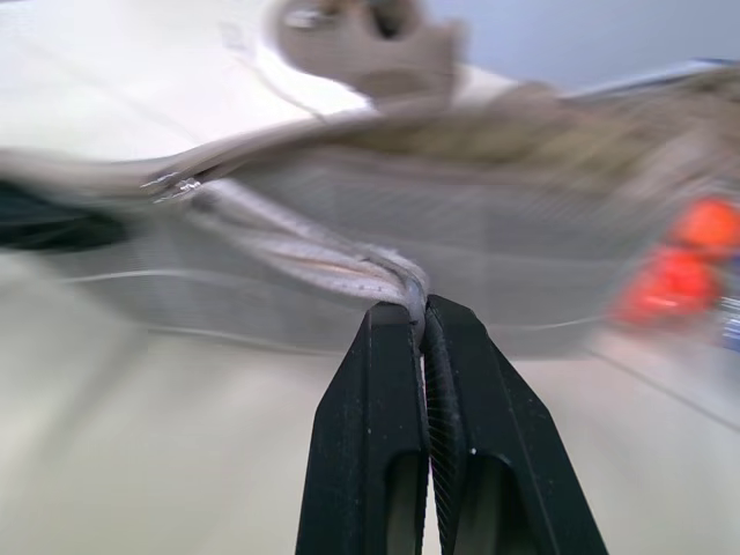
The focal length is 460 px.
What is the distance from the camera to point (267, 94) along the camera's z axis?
0.399 metres

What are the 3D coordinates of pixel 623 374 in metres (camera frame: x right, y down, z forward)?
(0.147, 0.055, 0.256)

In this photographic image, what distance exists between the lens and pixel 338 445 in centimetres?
6.0

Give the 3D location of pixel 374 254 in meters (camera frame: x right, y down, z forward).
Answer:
(0.002, -0.005, 0.094)

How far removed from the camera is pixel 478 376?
0.224ft

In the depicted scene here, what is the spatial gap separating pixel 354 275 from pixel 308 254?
11 mm

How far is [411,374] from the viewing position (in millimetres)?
68

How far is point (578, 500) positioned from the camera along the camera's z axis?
56mm

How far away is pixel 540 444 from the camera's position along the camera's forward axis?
60mm

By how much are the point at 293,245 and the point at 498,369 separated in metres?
0.050

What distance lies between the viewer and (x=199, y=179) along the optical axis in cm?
10.1

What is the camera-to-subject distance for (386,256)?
95 millimetres

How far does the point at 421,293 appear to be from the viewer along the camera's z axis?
0.294ft

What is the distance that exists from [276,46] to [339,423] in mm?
382

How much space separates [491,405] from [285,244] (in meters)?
0.055

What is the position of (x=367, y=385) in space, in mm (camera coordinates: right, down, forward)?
(0, 16, 67)

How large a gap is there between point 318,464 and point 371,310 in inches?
1.26
